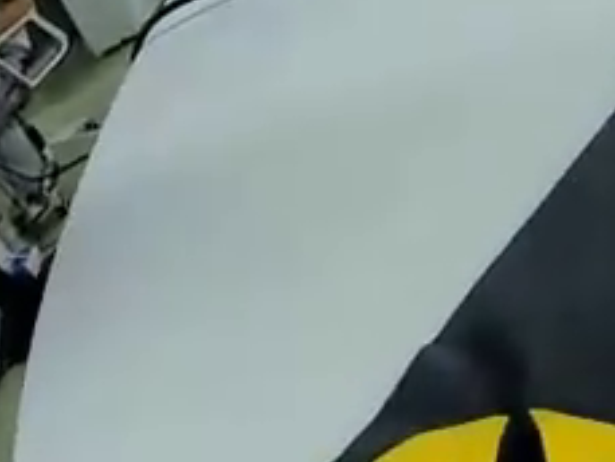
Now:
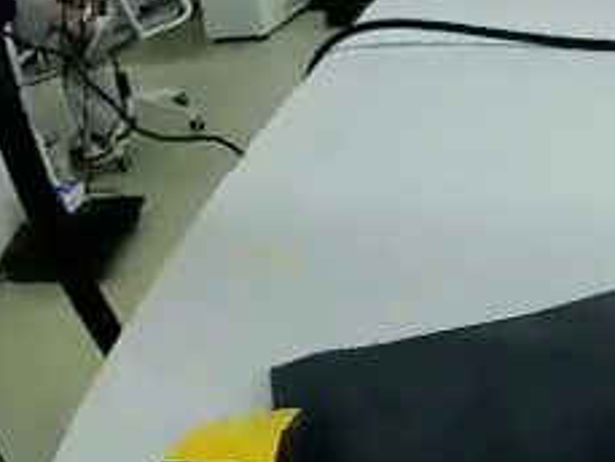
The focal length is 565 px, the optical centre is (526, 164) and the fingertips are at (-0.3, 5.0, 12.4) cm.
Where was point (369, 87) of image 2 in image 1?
[174, 62]
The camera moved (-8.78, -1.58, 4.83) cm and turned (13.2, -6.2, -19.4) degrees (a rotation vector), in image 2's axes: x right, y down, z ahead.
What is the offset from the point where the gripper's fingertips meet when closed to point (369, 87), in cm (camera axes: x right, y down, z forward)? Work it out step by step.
In image 1: (174, 62)
Lens distortion: too large to triangulate
Estimated depth ≈ 30.7 cm
Right of the camera ≈ -8.9 cm
Down from the camera ≈ -4.3 cm
Offset = (right, down, depth) − fingertips = (-8.9, -4.3, 30.7) − (-0.3, 5.0, 12.4) = (-8.6, -9.3, 18.3) cm
Between the fingers? no
